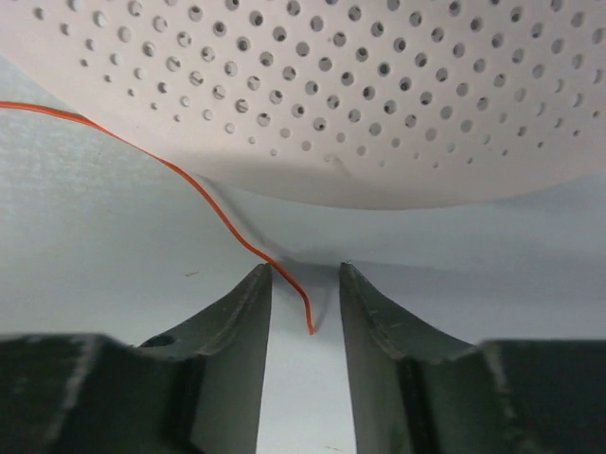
pixel [37, 300] depth (from camera):
162 mm
pixel [496, 203] depth:
141 mm
straight-line distance pixel [37, 300] to pixel [177, 179]:
89 mm
pixel [543, 114] → pixel [342, 59] length:
38 mm
foreground pick, pixel [524, 312] vs pixel [342, 59]:
Pixel [342, 59]
measured depth of pixel [177, 179]:
140 mm
